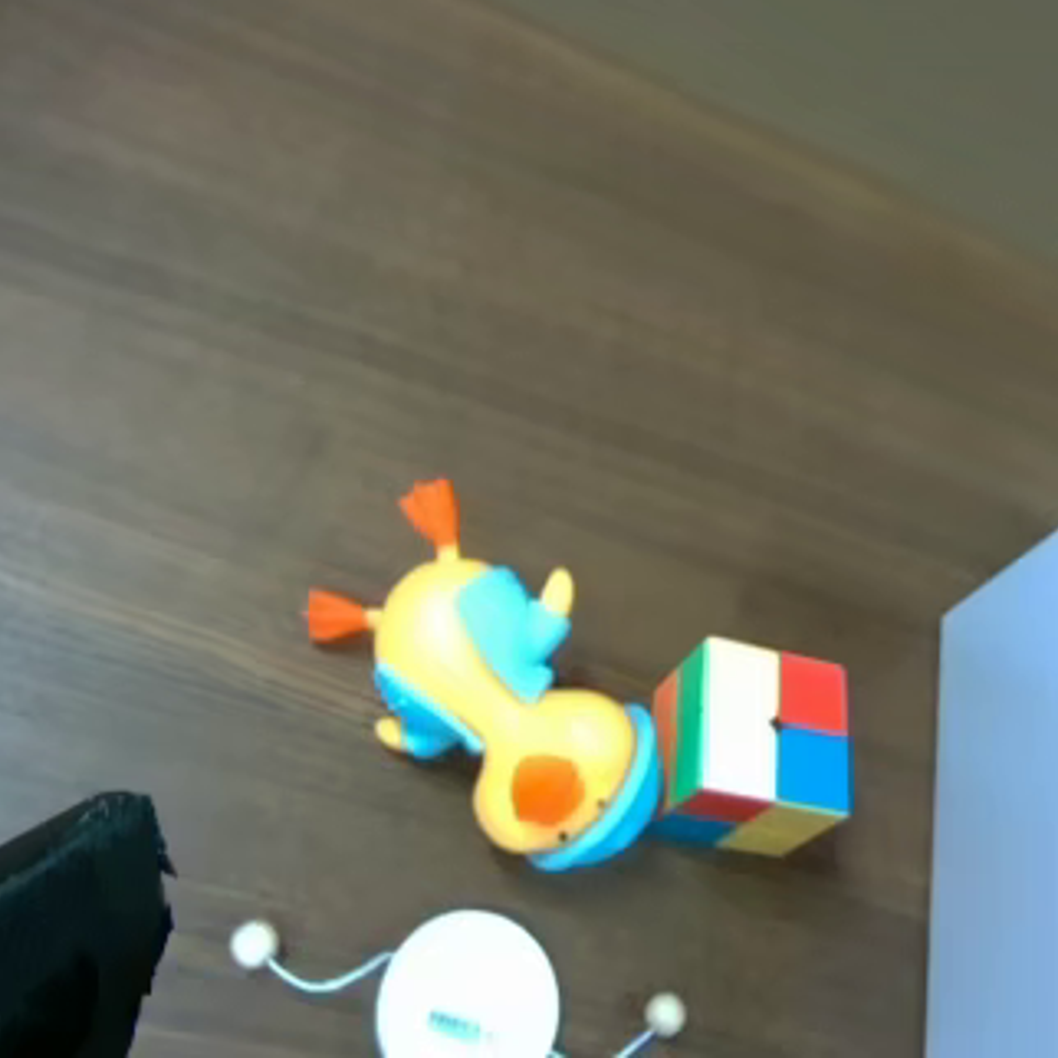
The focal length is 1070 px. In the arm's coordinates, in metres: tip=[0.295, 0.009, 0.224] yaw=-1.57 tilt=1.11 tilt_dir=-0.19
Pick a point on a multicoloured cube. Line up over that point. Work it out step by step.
Multicoloured cube: pixel (754, 727)
Where the gripper would land: below the picture
Gap right in the picture ~ 0.099 m
Gap up in the picture ~ 0.096 m
Picture right, in the arm's axes = (cos(yaw), sin(yaw)) = (cos(-1.57), sin(-1.57)) = (0.001, -1.000)
Picture up, in the arm's axes = (-sin(yaw), cos(yaw)) = (1.000, 0.001)
Move = gap right * picture right + gap up * picture up = 0.099 * (0.001, -1.000) + 0.096 * (1.000, 0.001) = (0.096, -0.099) m
Goal = tip + move = (0.295, 0.009) + (0.096, -0.099) = (0.391, -0.090) m
Distance to move = sqrt(0.096**2 + (-0.099)**2) = 0.138 m
Lined up before the move (within 0.02 m)? 0.138 >= 0.02, so no
